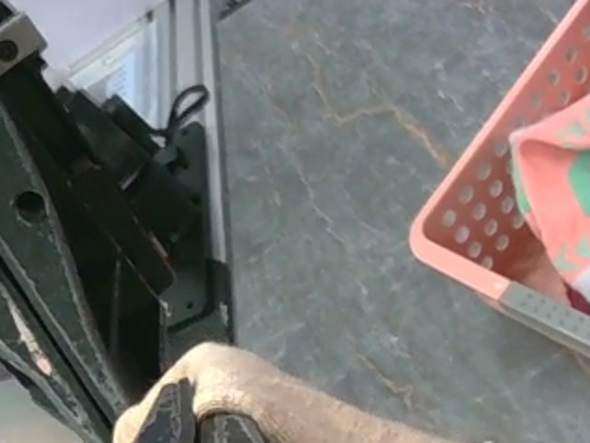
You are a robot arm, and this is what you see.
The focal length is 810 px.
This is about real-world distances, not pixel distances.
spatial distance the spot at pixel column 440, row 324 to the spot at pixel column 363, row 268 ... 7.2 cm
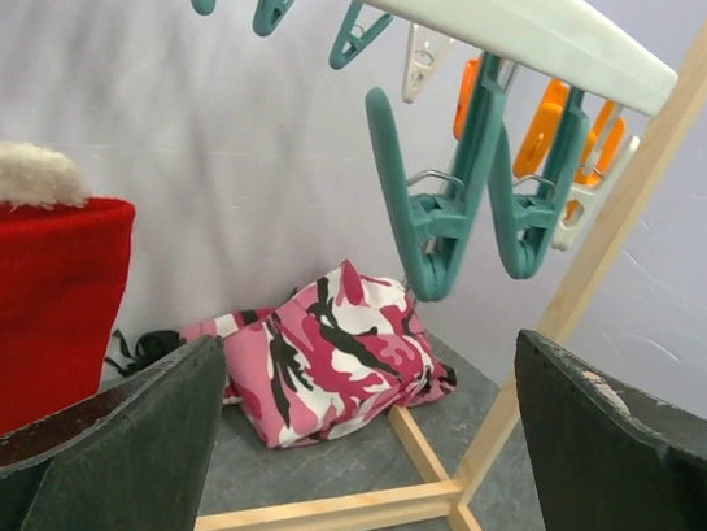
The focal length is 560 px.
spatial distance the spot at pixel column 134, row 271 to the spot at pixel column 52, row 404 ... 48.6 cm
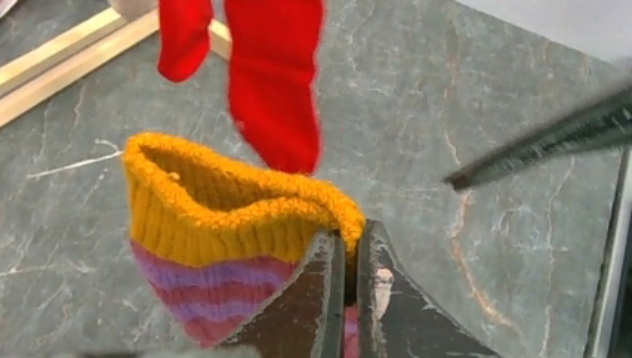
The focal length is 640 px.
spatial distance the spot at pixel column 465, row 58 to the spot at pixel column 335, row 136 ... 17.5 cm
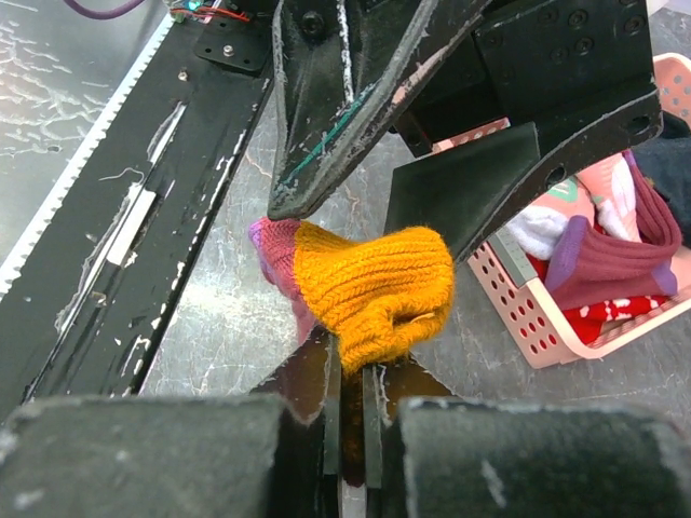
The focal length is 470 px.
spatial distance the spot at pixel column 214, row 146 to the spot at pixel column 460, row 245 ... 33.3 cm
